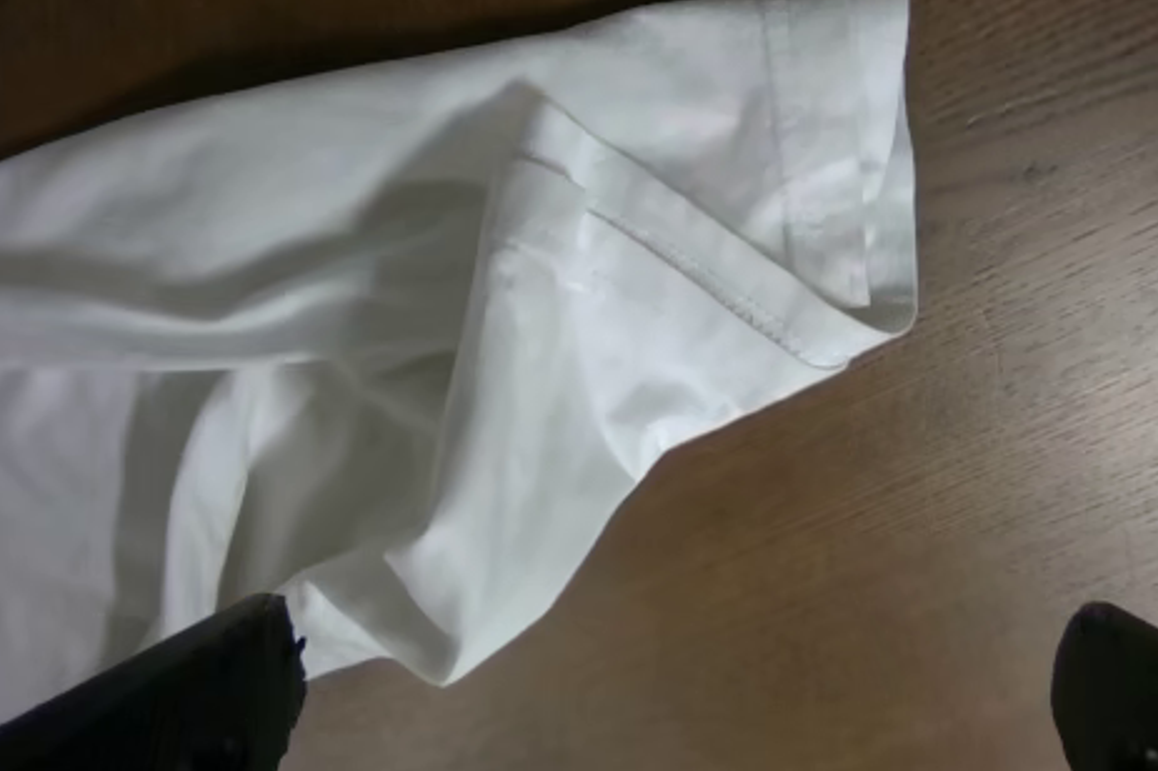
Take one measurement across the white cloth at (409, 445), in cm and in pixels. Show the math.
True size ≈ 16.5 cm
Edge pixels: (332, 73), (457, 673)
Size in the image = √((457 - 332)² + (673 - 73)²) = 613 px
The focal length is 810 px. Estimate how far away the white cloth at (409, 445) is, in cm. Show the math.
Distance = focal length · true size / size in the image = 810 · 16.5 / 613 = 21.8 cm
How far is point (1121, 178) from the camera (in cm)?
21.9
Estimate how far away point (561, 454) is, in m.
0.233
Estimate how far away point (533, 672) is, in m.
0.288
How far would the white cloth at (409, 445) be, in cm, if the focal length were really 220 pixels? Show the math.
Distance = focal length · true size / size in the image = 220 · 16.5 / 613 = 5.9 cm
